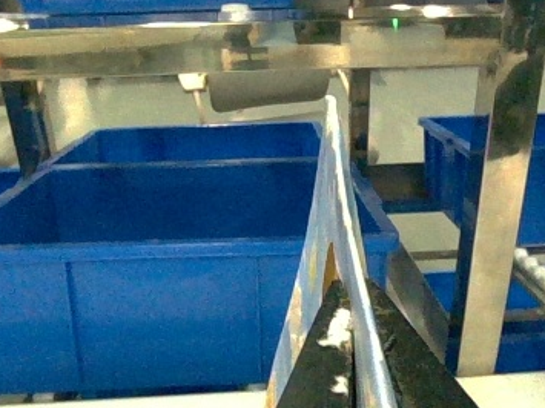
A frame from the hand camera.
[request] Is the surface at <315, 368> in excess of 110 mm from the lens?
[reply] no
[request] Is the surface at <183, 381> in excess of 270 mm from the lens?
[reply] yes
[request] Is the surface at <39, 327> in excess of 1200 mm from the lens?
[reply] no
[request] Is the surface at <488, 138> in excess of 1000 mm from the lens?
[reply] no
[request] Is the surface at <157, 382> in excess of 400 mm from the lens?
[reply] yes
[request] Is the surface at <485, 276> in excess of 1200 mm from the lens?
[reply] no
